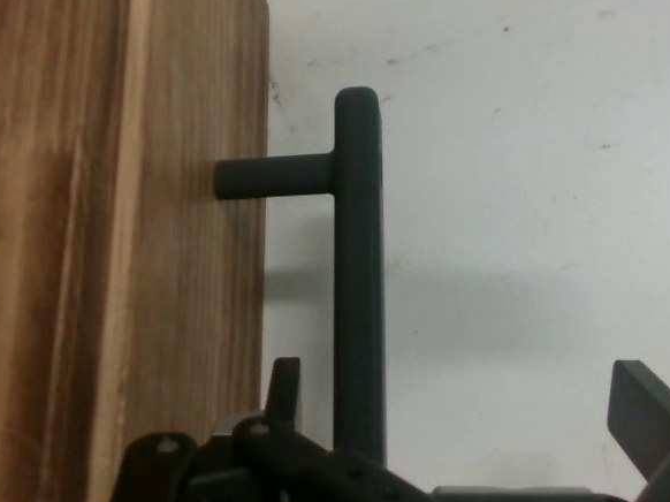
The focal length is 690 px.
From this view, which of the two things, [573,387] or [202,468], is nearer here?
[202,468]

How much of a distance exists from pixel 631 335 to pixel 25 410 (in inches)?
7.84

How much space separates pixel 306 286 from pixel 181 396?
9.3 centimetres

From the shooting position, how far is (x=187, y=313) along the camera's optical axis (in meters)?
0.205

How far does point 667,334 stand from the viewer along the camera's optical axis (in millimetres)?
249

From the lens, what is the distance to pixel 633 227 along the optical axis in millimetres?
261

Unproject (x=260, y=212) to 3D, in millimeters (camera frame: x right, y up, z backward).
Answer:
(-30, 16, -284)

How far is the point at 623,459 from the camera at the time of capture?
0.241 meters

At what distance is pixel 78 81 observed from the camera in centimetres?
17.1

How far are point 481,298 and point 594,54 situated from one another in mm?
109

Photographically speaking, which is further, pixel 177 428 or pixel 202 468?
pixel 177 428

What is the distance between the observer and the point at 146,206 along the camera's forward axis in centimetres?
18.1

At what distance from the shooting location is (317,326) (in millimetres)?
275

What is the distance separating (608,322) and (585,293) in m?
0.013

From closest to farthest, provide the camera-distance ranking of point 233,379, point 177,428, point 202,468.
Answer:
point 202,468, point 177,428, point 233,379

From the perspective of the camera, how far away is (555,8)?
289 millimetres

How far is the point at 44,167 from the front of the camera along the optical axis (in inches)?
6.49

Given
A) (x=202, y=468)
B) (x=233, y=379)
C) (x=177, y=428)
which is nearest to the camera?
(x=202, y=468)

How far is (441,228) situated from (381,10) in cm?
10.2

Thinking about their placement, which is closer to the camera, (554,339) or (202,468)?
(202,468)

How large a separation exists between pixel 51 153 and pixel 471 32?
191 mm

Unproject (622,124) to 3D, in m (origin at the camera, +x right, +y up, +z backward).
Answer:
(0.111, 0.049, -0.271)

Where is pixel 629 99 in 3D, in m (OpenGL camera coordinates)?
(0.114, 0.059, -0.273)
